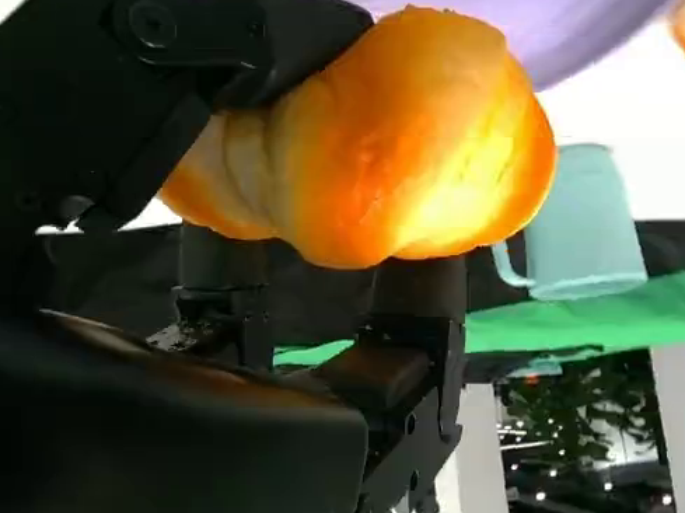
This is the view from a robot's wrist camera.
Query: What's the camera-distance offset of the surface at (649,512) beyond the surface at (478,463)?
Result: 181 cm
Query: How far away does the surface at (645,505) sit from the point where this was shot?
Result: 409 cm
Query: Identify whichever of the surface at (631,372) and the surface at (573,309) lies farther from the camera.
Result: The surface at (631,372)
